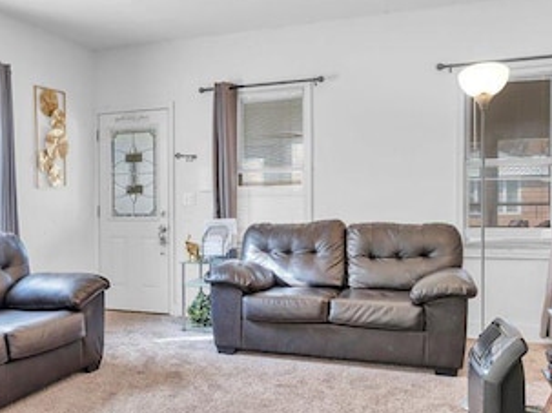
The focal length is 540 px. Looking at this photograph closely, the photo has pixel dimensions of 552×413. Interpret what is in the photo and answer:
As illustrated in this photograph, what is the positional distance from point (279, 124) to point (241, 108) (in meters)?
0.42

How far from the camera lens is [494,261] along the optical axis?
14.6 feet

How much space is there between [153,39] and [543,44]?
3.37 m

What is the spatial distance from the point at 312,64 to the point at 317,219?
138cm

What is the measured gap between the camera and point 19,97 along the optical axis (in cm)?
446

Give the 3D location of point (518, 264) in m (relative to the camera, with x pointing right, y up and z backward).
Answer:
(1.87, -0.45, -4.40)

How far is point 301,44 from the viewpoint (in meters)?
4.89

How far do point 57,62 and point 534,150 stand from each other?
4.22 m

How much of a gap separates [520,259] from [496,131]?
1024mm

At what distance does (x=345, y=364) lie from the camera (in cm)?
361

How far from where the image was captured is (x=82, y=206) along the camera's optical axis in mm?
5266

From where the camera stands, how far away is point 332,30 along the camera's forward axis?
481 cm

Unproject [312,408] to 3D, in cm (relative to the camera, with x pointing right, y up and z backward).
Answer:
(18, -105, -285)

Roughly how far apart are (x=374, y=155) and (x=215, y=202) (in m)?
1.47

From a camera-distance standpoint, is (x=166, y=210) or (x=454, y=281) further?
(x=166, y=210)

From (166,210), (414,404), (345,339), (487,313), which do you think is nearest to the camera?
(414,404)

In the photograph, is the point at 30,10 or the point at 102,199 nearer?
the point at 30,10

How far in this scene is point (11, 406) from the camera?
276 centimetres

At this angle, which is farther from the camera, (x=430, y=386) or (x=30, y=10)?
(x=30, y=10)

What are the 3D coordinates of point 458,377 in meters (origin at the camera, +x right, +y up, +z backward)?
(1.10, -1.05, -3.42)

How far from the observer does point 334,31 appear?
4.79 meters

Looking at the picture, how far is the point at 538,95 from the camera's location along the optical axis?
4.46 m

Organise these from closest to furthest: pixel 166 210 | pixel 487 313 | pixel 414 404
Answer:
1. pixel 414 404
2. pixel 487 313
3. pixel 166 210
